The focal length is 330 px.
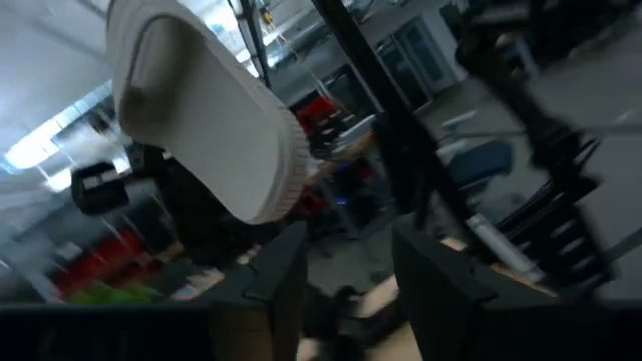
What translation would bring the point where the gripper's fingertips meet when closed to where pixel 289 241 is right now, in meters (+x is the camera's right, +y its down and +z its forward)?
(-0.019, -0.003, -0.021)

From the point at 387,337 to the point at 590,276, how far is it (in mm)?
425

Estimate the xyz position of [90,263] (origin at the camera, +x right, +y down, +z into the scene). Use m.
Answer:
(-2.961, 1.014, 4.099)

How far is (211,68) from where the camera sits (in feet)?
0.82

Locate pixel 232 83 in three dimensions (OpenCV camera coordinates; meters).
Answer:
(-0.068, -0.074, 0.242)

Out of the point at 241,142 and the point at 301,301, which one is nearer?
the point at 301,301

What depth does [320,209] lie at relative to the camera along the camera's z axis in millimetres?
4029

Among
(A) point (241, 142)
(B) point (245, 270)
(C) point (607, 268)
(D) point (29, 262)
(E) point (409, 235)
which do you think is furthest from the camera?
(D) point (29, 262)

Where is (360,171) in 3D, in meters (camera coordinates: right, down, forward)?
(0.366, -0.114, 3.216)

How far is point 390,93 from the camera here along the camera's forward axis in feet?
1.78

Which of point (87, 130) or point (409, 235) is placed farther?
point (87, 130)

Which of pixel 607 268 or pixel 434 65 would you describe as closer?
pixel 607 268

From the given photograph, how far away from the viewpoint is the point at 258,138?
237mm

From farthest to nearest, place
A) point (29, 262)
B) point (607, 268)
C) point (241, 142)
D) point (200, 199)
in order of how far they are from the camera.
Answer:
point (29, 262) → point (607, 268) → point (200, 199) → point (241, 142)

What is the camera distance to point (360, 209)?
2987 millimetres

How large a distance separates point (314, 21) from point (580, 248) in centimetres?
475.2

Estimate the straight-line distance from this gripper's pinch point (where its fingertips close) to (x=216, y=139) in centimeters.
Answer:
18.9

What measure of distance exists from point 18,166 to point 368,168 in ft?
14.12

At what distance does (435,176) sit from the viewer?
23.43 inches

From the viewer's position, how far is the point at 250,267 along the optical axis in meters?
0.07

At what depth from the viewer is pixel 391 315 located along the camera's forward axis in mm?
689

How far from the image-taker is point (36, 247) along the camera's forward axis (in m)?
4.11

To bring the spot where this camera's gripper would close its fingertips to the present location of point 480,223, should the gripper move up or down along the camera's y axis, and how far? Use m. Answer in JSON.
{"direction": "down", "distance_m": 0.058}

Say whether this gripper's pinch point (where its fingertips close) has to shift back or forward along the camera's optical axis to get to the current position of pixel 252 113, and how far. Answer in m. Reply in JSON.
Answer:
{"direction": "forward", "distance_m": 0.127}

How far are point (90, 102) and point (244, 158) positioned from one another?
496.7 centimetres

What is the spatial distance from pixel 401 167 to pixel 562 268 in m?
1.38

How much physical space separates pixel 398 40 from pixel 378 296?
5.01 m
